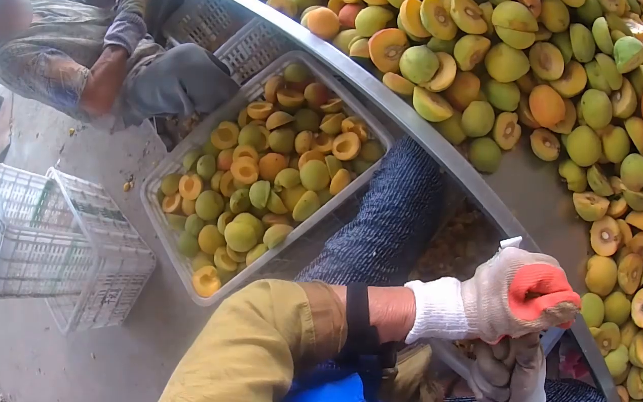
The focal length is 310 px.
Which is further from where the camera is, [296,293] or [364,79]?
[364,79]

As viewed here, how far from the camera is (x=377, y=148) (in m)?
0.617

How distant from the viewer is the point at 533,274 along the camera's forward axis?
21.5cm

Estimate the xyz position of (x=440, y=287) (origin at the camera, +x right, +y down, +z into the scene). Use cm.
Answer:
(11.9, 8.3, 28.6)

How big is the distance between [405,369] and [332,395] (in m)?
0.174

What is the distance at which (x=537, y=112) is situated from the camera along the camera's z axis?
34.7 centimetres

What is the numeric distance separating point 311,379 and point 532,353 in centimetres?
22.9

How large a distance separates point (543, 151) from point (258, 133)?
0.554 meters

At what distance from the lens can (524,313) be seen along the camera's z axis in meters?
0.214

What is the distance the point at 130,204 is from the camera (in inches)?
39.42

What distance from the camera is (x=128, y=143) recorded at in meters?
1.064

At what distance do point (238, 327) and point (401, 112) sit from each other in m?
0.324

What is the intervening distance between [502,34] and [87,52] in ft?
2.531

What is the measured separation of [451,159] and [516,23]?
0.207m

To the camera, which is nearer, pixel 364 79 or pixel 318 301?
pixel 318 301

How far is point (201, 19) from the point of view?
2.997 feet

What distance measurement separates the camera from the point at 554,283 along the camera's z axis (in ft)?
0.675

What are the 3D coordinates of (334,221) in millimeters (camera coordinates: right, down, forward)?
(28, 46, 692)

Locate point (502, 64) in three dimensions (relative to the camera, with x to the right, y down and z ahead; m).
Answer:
(0.242, -0.186, 0.335)

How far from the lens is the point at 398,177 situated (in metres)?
0.423
